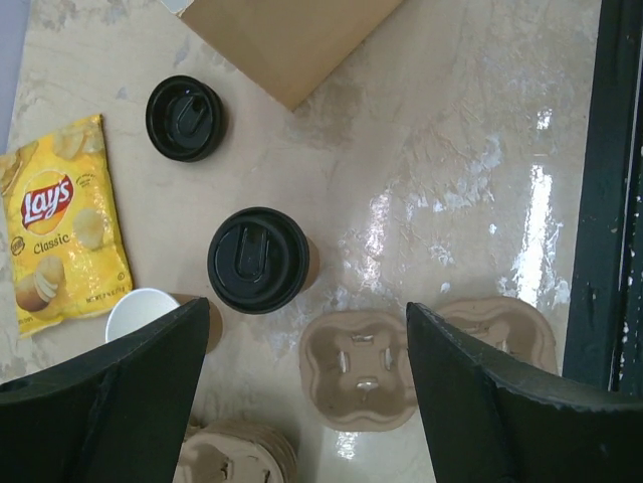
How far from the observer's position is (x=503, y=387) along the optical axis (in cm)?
7.2

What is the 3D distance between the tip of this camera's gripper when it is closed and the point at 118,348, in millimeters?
69

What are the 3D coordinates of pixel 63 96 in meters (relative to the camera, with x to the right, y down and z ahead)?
(-0.350, -0.197, 0.513)

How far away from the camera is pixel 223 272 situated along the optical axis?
32.0 cm

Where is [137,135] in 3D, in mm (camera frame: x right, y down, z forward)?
(-235, -134, 478)

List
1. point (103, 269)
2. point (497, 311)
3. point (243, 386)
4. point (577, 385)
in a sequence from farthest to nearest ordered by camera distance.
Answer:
1. point (103, 269)
2. point (243, 386)
3. point (497, 311)
4. point (577, 385)

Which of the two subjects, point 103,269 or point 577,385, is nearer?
point 577,385

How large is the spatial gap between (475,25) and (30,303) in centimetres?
58.7

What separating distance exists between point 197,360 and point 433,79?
361mm

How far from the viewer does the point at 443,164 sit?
1.254 feet

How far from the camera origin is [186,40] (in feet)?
1.541

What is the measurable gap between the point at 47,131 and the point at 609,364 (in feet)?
2.270

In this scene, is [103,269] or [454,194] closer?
[454,194]

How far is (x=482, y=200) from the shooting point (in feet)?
1.216

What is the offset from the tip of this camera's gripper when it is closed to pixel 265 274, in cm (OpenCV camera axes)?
(-4.1, -0.1, 16.4)

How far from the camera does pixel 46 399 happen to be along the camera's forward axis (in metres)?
0.061

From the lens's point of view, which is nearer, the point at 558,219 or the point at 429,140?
the point at 558,219

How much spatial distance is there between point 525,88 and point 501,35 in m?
0.058

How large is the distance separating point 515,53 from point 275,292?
319 millimetres

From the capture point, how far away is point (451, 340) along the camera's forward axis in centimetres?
10.1

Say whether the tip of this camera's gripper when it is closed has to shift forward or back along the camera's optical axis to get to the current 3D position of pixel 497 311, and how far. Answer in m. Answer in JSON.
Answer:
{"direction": "forward", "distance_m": 0.174}

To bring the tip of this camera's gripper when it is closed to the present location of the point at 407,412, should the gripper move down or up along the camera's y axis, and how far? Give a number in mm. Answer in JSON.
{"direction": "down", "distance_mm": 118}

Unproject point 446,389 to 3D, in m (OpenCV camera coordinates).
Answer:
(0.030, 0.037, 0.100)

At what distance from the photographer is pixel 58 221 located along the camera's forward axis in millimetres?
467

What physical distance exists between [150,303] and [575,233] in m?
0.393

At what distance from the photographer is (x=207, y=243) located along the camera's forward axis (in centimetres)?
44.2

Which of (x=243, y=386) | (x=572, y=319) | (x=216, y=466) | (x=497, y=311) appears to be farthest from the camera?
(x=243, y=386)
